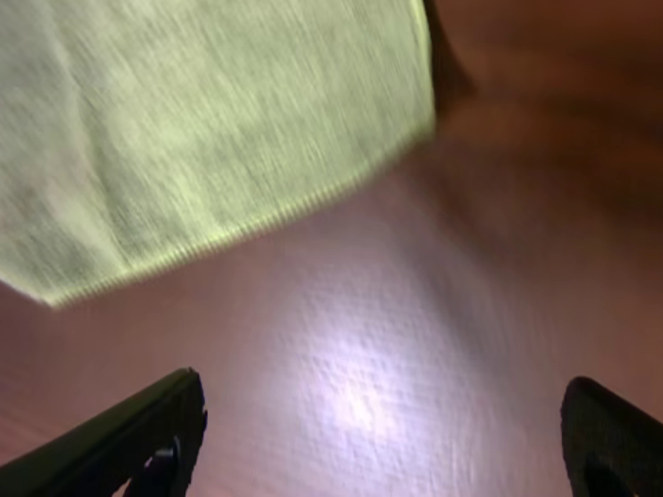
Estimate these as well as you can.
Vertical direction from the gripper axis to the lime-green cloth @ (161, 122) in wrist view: up
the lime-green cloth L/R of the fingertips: left
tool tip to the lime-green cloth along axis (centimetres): 11.8
